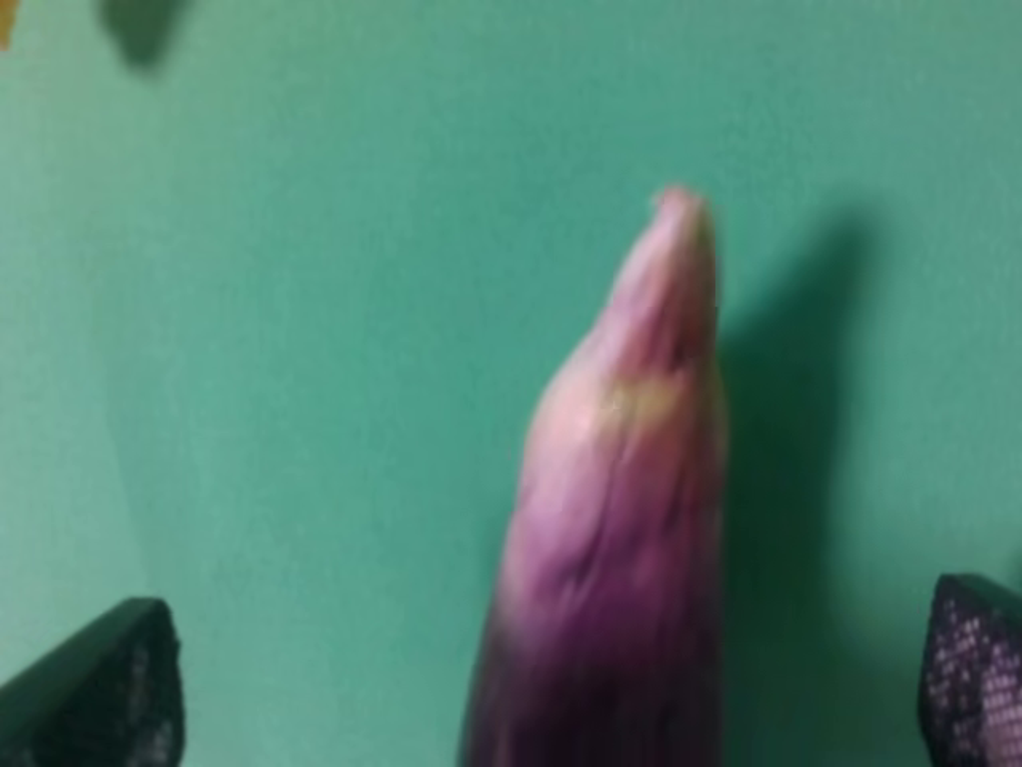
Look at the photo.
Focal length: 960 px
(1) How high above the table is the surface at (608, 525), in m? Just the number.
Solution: 0.035
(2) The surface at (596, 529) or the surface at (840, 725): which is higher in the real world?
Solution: surface at (596, 529)
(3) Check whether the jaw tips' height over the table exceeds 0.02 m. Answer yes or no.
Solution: yes
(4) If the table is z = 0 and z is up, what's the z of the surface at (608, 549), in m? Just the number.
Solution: 0.035
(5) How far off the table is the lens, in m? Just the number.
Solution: 0.138
